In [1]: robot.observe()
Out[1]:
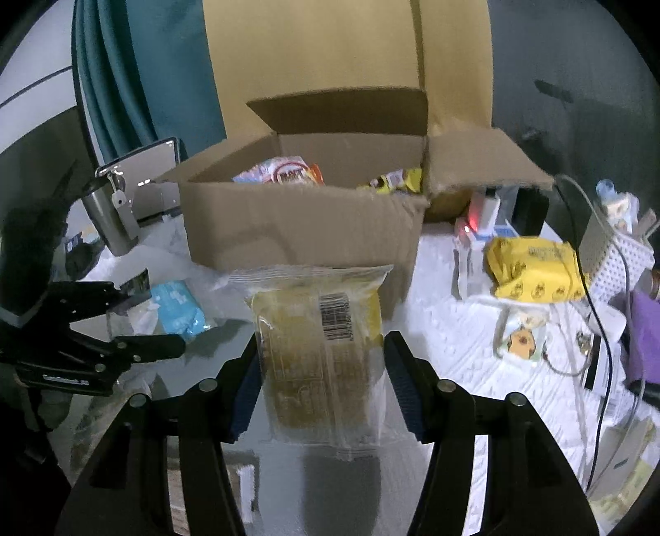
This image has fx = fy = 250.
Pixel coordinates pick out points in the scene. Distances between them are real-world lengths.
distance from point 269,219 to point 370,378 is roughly 0.18 m
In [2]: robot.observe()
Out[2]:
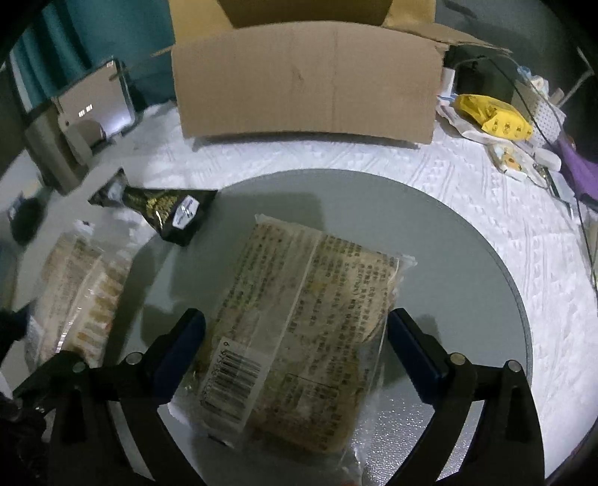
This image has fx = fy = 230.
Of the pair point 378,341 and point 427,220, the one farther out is point 427,220.
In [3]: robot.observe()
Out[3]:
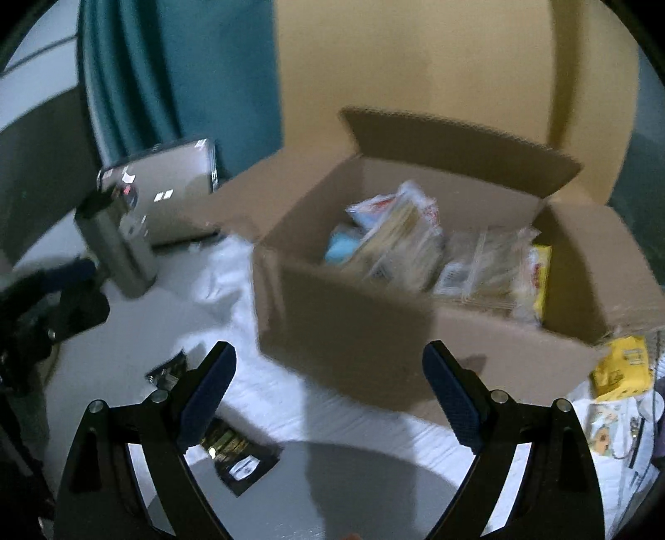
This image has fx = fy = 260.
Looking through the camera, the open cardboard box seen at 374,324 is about 0.15 m away.
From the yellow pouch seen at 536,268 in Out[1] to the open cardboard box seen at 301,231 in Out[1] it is 0.24 m.
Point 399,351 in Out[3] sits 0.15 m from the camera.
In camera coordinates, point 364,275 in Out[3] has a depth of 0.18 m.
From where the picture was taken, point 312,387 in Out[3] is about 0.22 m away.
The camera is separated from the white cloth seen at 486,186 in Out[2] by 0.18 m.
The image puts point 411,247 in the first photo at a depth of 0.20 m.
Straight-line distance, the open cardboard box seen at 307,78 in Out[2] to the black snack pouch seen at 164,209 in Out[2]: 0.16 m.
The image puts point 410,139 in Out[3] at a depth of 0.24 m.
